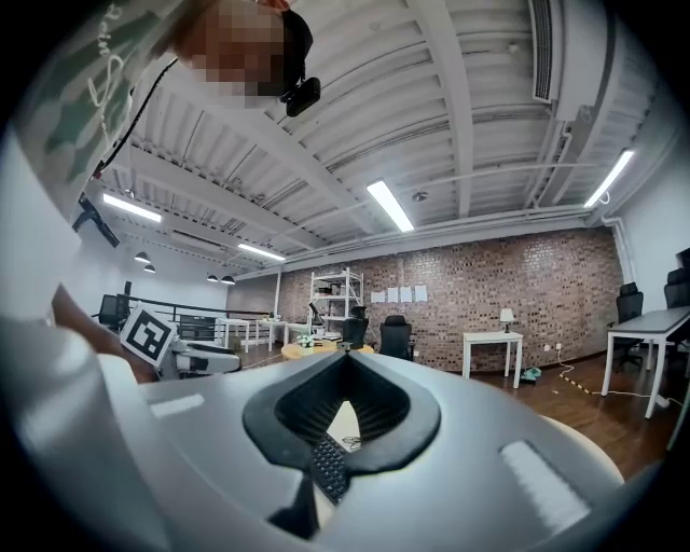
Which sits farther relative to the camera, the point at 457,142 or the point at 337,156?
the point at 337,156

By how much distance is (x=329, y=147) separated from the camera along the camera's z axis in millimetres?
1600

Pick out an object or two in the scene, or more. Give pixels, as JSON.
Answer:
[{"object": "keyboard", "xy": [326, 466]}]

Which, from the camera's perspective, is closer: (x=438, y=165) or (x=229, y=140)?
(x=229, y=140)

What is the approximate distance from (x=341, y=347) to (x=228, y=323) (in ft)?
9.733

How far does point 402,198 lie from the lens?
244.2 centimetres

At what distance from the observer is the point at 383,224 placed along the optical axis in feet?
10.875

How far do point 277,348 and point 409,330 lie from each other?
3.410 meters

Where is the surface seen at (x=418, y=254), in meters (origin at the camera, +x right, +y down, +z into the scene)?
(1.350, -0.298, 3.015)

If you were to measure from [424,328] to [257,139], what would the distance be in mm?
3529

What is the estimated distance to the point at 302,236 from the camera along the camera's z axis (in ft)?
11.659

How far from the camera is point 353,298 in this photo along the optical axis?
3.172 metres

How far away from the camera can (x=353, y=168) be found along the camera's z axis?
192.9cm

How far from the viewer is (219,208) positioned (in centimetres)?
209.0

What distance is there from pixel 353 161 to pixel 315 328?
3.225 meters

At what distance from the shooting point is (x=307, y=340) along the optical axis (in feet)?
4.384

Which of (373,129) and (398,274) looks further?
(398,274)

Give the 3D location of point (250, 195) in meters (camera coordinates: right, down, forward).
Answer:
(-1.683, -1.267, 2.355)
